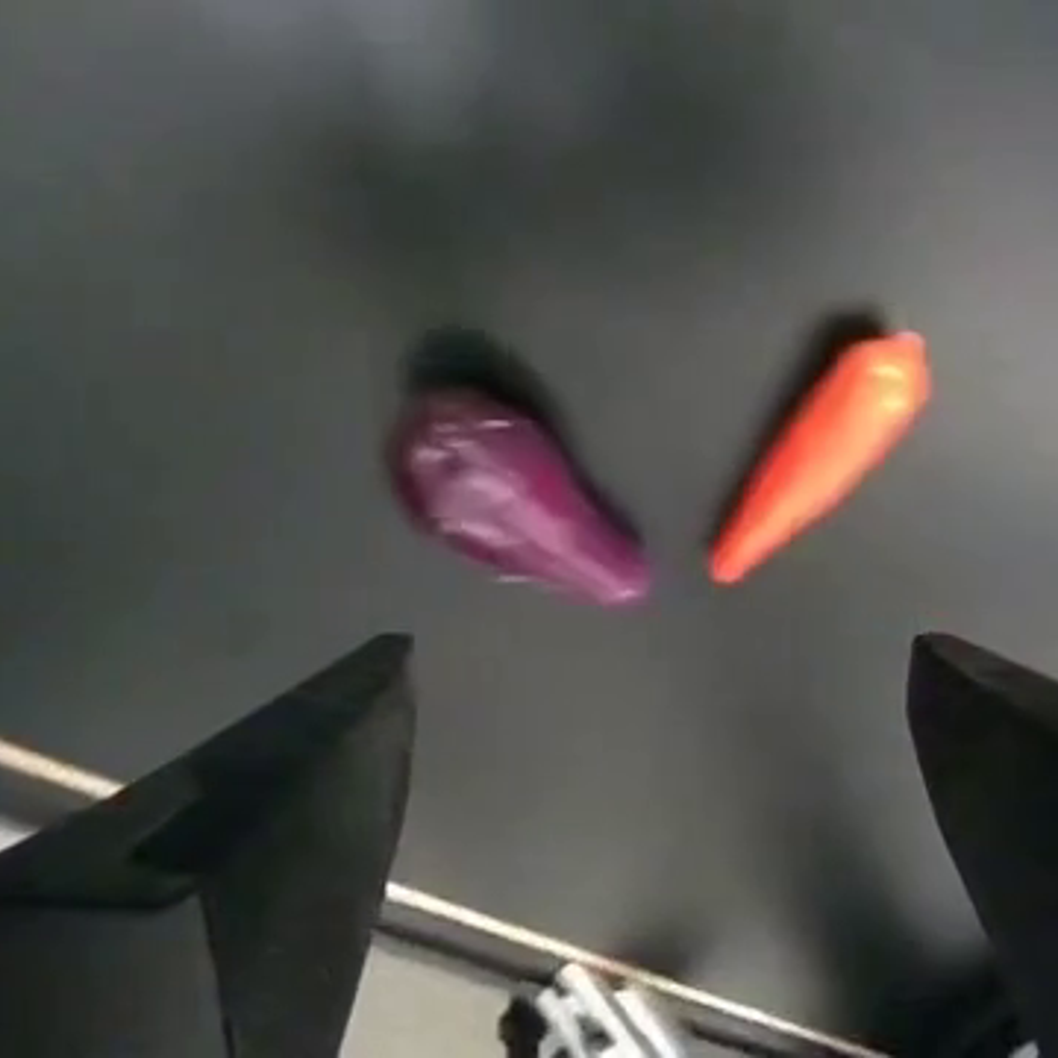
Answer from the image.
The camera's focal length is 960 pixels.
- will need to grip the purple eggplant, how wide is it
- 23 millimeters
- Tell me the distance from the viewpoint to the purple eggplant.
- 155 millimeters
